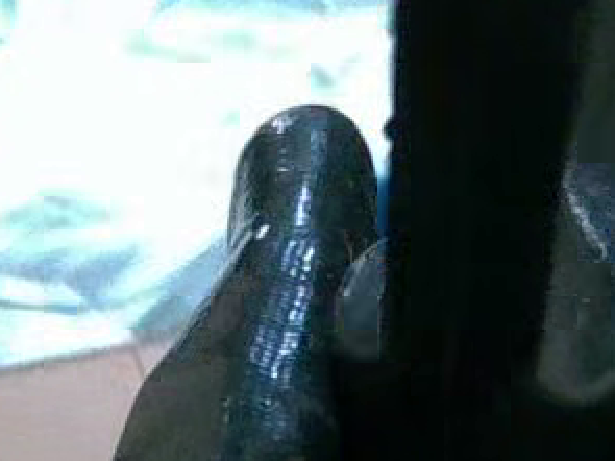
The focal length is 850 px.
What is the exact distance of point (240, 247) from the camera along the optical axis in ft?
0.259

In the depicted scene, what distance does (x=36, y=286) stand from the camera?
1354 millimetres

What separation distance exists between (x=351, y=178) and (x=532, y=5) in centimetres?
3.4

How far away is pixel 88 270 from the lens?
139.3 cm

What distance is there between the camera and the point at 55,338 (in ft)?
4.145

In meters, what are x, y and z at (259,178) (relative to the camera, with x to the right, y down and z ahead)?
(-0.005, -0.006, 0.088)

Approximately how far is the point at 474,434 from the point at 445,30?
0.092ft

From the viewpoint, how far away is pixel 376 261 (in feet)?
0.214

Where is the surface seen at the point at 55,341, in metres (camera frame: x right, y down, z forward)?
(-0.356, 0.154, 1.260)

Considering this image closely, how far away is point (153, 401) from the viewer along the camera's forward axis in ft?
0.216

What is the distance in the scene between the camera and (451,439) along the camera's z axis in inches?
2.34

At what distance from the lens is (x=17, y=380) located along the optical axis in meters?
1.192

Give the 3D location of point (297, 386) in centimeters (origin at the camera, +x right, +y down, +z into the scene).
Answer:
(-0.1, 1.1, 6.2)

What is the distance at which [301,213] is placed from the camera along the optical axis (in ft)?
0.256
